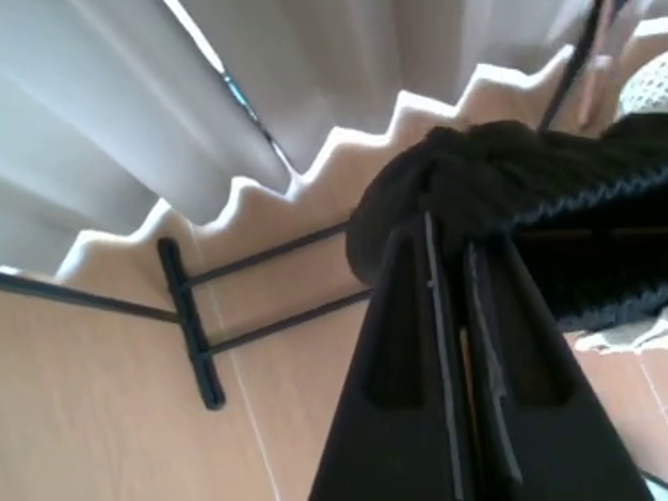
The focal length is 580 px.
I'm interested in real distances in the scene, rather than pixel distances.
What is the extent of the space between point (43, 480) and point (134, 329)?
361 mm

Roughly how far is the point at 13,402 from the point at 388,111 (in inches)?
40.54

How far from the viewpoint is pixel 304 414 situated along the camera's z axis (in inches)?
48.74

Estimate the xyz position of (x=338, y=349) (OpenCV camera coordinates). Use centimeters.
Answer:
(1.2, 21.2, 125.7)

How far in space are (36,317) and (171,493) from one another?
50.3cm

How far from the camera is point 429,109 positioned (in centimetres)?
130.1

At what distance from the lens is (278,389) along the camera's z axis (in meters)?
1.259

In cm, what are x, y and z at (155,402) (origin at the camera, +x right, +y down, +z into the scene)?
(-38.0, 32.8, 129.5)

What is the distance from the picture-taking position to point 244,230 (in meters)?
1.348

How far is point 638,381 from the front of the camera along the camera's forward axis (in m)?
1.138

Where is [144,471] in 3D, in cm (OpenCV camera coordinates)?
(-39.4, 46.7, 126.5)

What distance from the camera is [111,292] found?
1.354 metres

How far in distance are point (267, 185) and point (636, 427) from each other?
3.056 feet

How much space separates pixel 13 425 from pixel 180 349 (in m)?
0.394

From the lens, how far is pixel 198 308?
1.322 meters

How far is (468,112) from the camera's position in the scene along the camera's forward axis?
131.1 centimetres

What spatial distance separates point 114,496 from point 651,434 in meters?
1.121

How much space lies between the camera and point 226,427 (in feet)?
4.130
